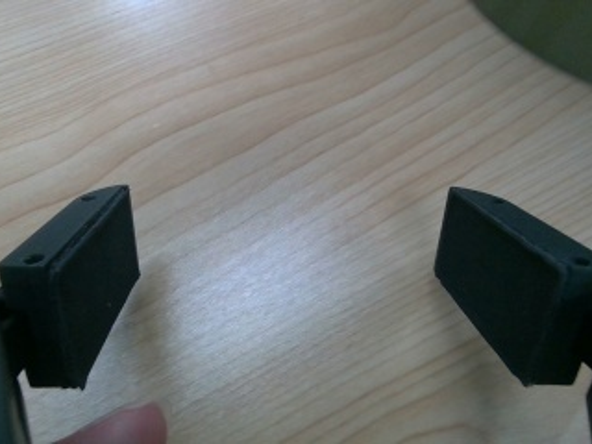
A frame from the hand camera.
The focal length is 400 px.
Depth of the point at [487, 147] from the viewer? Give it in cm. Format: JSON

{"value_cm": 13.8}

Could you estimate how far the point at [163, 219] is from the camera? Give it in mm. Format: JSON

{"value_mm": 117}

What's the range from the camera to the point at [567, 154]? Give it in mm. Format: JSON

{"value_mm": 139}

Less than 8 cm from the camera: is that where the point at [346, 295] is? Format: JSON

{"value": false}

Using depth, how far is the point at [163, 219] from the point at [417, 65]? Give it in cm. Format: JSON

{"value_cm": 10.9}

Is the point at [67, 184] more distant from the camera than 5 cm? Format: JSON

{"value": true}

